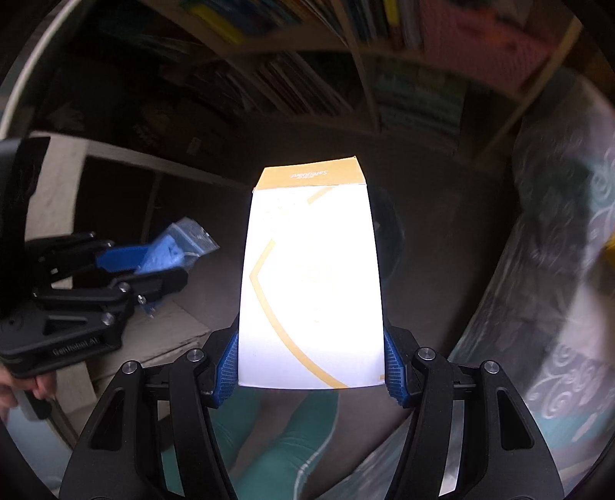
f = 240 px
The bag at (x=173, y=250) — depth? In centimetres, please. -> 13.9 centimetres
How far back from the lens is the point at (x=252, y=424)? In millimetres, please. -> 465 millimetres
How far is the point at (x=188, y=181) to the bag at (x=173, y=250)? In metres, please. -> 0.878 metres
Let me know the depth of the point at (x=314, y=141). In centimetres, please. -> 69.0 centimetres
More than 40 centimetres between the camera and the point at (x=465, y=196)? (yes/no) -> Yes
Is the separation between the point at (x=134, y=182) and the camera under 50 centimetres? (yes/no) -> No
